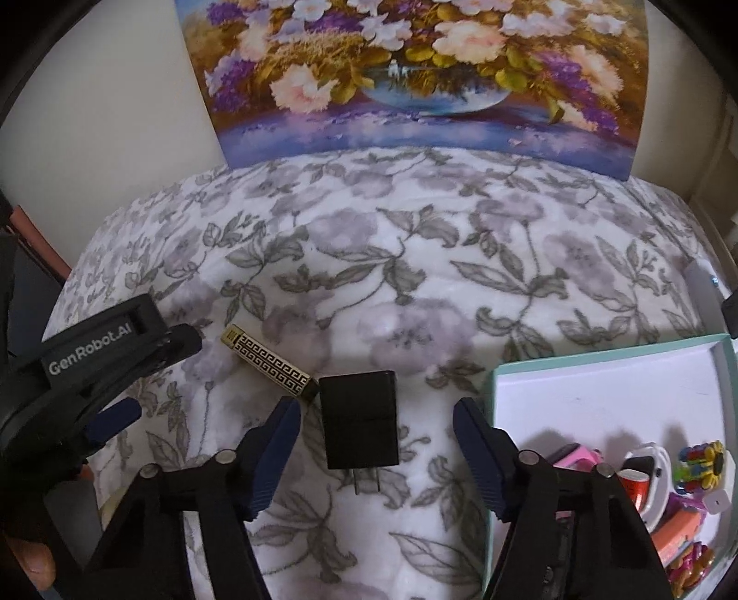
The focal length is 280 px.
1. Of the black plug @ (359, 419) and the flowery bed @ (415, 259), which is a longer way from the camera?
flowery bed
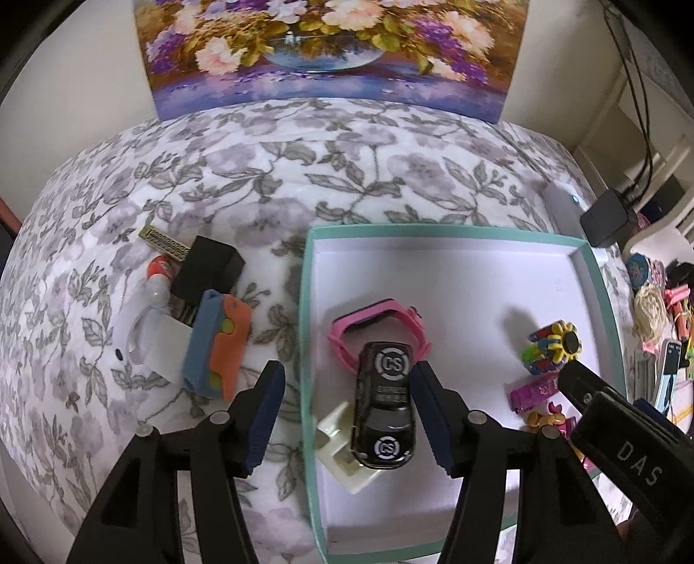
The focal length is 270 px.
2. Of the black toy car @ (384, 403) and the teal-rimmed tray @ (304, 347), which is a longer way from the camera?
teal-rimmed tray
